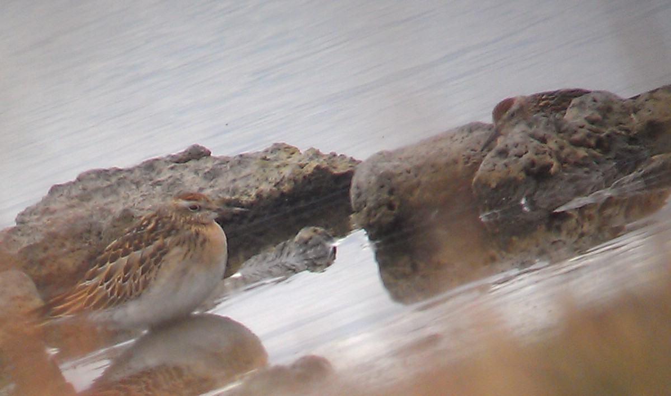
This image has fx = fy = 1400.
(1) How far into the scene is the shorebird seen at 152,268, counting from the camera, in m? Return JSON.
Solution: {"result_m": 1.02}
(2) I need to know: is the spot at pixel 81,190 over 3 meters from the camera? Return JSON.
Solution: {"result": false}
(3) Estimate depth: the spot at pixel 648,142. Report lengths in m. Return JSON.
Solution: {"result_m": 1.19}
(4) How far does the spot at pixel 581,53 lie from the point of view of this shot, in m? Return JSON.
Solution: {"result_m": 1.37}
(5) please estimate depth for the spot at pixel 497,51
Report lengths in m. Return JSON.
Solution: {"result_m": 1.37}
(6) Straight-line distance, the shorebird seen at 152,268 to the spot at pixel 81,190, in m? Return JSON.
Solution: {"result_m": 0.33}
